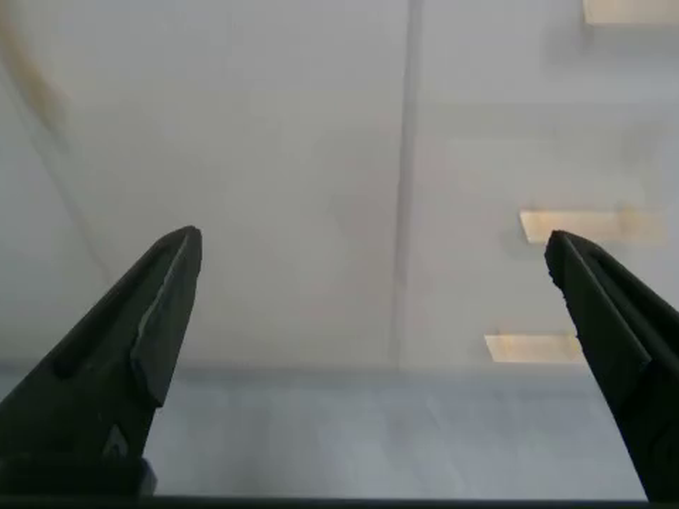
Which one is less deep in the scene, point (x=437, y=437) or point (x=219, y=376)?

point (x=437, y=437)

Could you tell me how far apart point (x=186, y=443) and point (x=219, y=376) really are (centimetres)?

13.3

Estimate the camera's range to point (x=57, y=94). (in centimetres)

54.9

Estimate how far from the lens point (x=410, y=393) is. (in centimetres)

82.1

